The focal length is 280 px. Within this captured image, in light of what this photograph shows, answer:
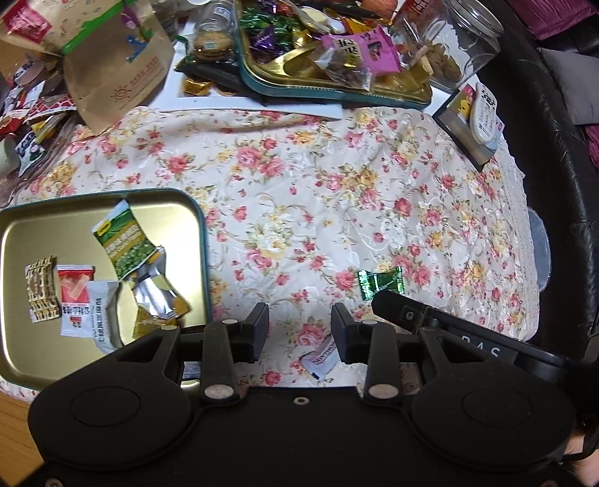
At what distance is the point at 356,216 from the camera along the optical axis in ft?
1.058

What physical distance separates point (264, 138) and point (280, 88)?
0.212ft

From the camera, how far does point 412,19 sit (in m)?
0.367

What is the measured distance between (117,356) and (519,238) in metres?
0.557

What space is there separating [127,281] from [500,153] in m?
0.632

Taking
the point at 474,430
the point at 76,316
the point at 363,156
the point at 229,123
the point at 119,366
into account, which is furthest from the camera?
the point at 363,156

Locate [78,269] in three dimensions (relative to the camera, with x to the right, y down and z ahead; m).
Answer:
(-0.237, 0.027, 0.225)

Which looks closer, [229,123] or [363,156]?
[229,123]

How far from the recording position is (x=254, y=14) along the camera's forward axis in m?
0.259

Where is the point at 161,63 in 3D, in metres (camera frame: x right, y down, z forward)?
(-0.178, -0.227, 0.265)

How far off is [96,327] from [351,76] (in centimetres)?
38.2

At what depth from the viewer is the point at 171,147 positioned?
0.912 ft

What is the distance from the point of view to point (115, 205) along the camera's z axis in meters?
0.251

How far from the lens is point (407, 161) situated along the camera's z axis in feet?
1.148

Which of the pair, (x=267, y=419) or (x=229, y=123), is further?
(x=229, y=123)

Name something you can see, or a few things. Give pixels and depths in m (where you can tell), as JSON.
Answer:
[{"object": "red-and-white packet", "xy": [75, 299], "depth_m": 0.215}, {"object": "green twisted candy", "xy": [380, 281], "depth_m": 0.297}, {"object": "gold tray", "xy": [22, 355]}, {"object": "floral tablecloth", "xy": [337, 195], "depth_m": 0.315}, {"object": "white sachet", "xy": [321, 359], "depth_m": 0.270}, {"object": "green pea packet", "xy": [124, 244], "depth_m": 0.239}]

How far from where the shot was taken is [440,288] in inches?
12.85

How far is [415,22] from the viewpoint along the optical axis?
367 millimetres
